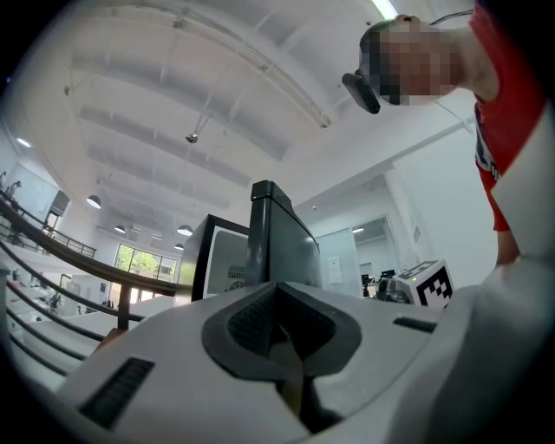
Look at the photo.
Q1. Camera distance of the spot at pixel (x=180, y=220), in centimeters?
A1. From the viewpoint of this photo, the spot at pixel (x=180, y=220) is 546.3 centimeters away.

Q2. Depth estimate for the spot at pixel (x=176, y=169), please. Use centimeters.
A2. The distance between the lens and the spot at pixel (x=176, y=169) is 319.8 centimeters.

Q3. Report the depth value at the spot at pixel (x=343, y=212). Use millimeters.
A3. In camera coordinates, the spot at pixel (x=343, y=212) has a depth of 3538 millimeters.

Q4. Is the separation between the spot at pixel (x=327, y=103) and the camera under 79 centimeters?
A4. no

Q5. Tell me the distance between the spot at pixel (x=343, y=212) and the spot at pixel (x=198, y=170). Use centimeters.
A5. distance from the spot at pixel (x=343, y=212) to the spot at pixel (x=198, y=170) is roughly 442.8 centimeters

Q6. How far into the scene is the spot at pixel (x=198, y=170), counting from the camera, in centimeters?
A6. The spot at pixel (x=198, y=170) has a depth from the camera of 336.5 centimeters.

